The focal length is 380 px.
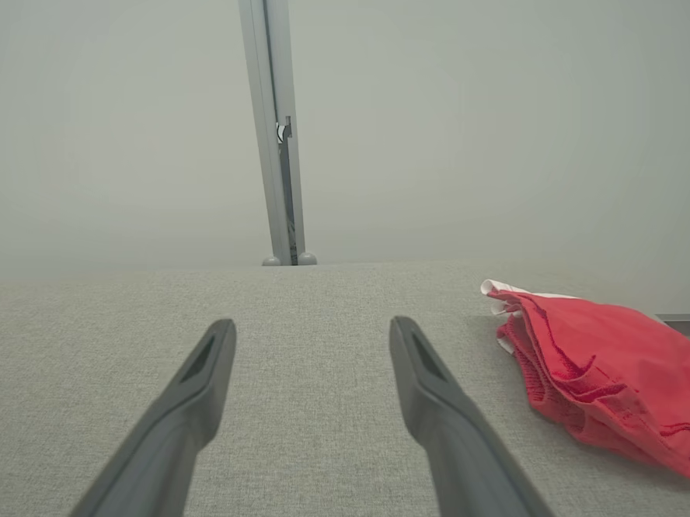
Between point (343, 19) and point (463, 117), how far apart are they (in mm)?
248

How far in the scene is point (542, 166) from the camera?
73.2cm

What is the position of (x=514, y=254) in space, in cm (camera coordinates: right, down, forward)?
(33.6, -0.7, 81.0)

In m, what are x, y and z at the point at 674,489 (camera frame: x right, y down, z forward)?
(0.191, 0.133, 0.219)

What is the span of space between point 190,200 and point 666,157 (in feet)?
2.83

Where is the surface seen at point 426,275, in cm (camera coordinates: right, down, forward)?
(9.4, 2.1, 45.8)

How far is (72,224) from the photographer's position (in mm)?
740

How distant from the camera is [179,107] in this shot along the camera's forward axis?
658mm

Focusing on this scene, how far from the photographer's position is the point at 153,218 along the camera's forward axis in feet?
2.44

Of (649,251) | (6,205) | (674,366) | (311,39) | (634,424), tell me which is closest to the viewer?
(634,424)

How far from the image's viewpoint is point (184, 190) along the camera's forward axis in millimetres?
723

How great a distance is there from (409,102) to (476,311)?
0.43 m

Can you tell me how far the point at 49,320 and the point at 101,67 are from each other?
471 mm

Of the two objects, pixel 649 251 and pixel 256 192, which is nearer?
pixel 256 192

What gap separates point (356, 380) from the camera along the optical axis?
0.29m

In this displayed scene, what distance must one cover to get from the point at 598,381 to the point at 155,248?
77.8 cm

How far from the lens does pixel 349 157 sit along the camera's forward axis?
71.7 cm

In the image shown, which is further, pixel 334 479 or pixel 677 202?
pixel 677 202

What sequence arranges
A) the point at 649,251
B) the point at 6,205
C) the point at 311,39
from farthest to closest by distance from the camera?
the point at 649,251 → the point at 6,205 → the point at 311,39

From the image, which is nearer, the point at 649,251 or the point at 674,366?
the point at 674,366

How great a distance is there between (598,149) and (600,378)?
2.081ft

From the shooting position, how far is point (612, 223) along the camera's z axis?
78.4cm

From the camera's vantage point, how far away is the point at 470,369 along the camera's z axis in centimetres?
30.4
